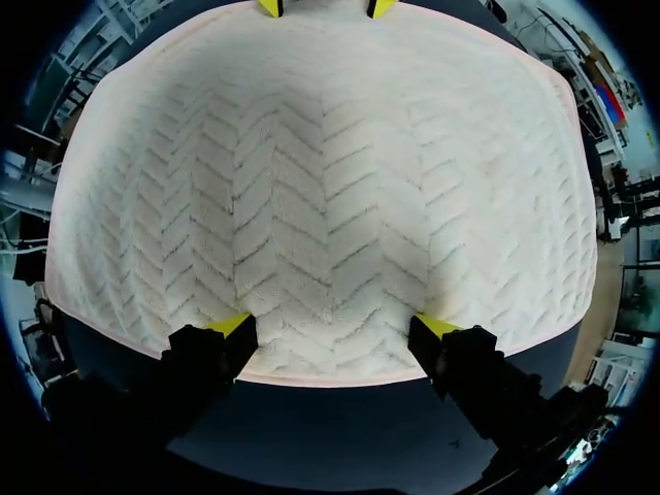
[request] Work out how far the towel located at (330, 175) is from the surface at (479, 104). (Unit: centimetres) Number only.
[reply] 13.0
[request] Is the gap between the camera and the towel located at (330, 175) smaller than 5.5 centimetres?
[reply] nope
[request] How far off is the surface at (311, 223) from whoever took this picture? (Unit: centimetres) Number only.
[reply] 10.3
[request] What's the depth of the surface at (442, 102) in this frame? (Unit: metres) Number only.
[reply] 0.109
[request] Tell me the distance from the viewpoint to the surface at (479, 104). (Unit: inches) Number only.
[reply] 4.3
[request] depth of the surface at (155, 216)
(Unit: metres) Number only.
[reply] 0.103
